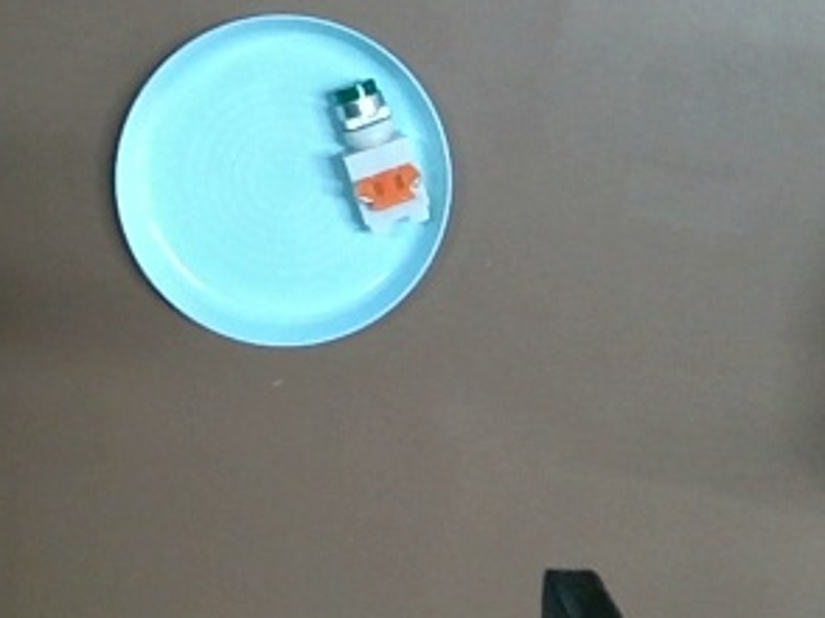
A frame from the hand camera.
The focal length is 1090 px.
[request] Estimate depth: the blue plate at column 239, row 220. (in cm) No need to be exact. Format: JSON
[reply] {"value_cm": 61}
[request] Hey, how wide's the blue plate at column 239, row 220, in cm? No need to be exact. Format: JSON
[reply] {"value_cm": 18}
